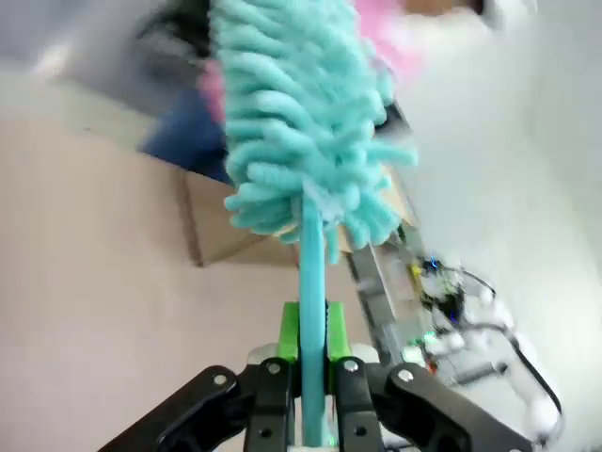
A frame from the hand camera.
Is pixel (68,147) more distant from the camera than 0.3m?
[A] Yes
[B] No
A

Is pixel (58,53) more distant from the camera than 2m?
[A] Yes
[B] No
B

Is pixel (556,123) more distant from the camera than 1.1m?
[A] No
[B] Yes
B

